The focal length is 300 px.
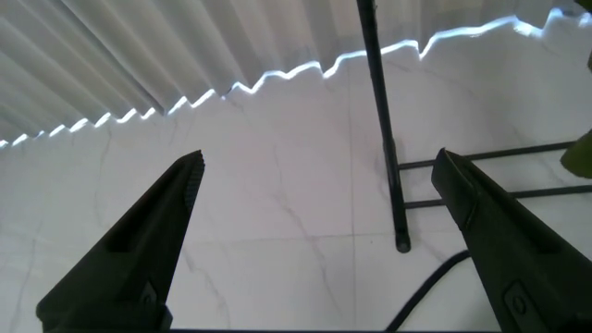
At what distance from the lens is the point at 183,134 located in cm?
146.5

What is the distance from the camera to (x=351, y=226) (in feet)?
3.098

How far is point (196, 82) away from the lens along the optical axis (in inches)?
59.67

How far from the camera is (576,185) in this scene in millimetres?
798

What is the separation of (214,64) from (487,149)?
118.7 cm

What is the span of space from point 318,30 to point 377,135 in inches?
21.35

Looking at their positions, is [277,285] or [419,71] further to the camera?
[419,71]

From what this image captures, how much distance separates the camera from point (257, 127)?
1329 mm

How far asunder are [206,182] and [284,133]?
375 mm

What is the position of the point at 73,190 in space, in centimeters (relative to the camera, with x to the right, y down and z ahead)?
(-111.6, 10.9, 150.6)

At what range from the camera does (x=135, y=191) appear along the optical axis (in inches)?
53.02

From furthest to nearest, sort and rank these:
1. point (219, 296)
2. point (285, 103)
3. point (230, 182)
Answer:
1. point (285, 103)
2. point (230, 182)
3. point (219, 296)

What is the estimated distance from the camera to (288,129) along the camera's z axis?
4.139ft

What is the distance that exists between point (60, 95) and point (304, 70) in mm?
1345

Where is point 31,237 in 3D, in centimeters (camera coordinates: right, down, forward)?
(-124.2, 32.6, 141.0)

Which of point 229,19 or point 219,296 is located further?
point 229,19

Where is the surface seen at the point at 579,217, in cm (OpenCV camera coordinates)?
(72.6, 12.5, 75.9)

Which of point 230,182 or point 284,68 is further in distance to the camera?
point 284,68

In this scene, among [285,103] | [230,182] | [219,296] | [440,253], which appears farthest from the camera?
[285,103]

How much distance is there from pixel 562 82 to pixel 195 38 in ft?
4.560

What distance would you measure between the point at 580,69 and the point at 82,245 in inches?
77.87

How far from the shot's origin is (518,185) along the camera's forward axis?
2.783 ft

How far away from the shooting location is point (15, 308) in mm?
1184
